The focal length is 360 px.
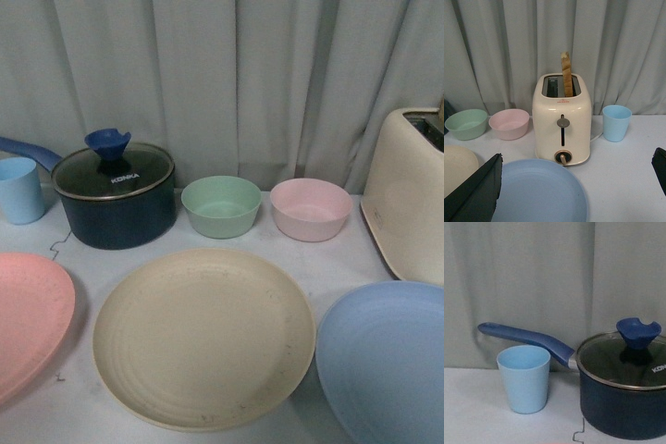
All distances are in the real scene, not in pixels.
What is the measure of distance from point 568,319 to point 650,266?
0.150 m

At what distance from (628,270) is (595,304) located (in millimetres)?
71

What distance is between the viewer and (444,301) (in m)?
0.591

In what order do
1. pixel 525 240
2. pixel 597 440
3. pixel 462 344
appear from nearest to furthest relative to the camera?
pixel 597 440 < pixel 525 240 < pixel 462 344

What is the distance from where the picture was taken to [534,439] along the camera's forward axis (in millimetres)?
494

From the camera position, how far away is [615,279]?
54.2cm

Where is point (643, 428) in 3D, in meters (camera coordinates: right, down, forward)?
(0.119, 0.127, 0.470)

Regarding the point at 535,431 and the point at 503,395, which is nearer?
the point at 535,431

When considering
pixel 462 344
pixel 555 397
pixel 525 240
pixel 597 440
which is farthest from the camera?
pixel 462 344

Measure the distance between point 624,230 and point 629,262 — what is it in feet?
0.149

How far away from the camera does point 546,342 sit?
22.01 inches

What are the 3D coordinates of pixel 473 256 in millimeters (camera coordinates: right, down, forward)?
(-119, -112, 565)

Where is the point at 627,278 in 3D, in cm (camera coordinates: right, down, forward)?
(10.7, -8.0, 54.0)

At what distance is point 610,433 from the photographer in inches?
19.28

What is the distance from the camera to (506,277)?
558 mm

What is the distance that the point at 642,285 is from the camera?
544mm

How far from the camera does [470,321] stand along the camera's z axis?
60.9 centimetres

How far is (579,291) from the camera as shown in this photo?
563 mm

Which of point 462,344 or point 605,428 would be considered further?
point 462,344

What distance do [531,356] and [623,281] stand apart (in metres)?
0.178

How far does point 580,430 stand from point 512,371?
0.127m

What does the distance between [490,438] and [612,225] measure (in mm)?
335

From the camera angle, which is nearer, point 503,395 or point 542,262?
point 542,262
